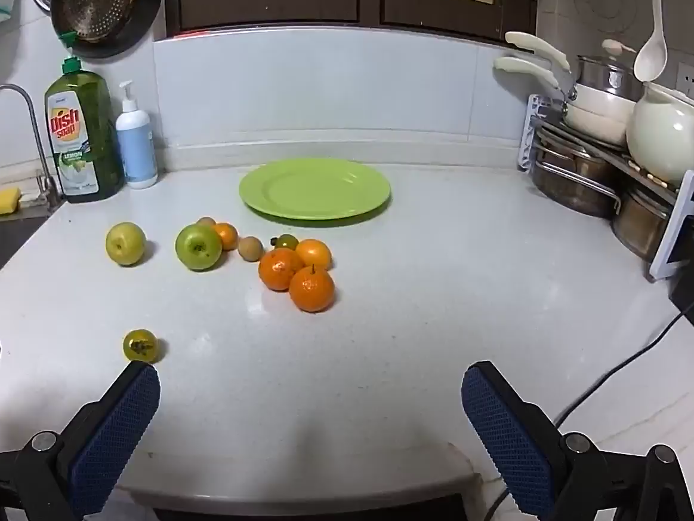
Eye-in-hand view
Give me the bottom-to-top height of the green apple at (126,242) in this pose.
I'd say 46 mm.
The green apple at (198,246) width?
Probably around 50 mm.
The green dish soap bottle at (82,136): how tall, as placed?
It's 216 mm tall.
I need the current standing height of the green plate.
I'd say 18 mm.
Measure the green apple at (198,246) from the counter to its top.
I'd say 47 mm.
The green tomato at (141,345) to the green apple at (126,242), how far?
They're about 157 mm apart.
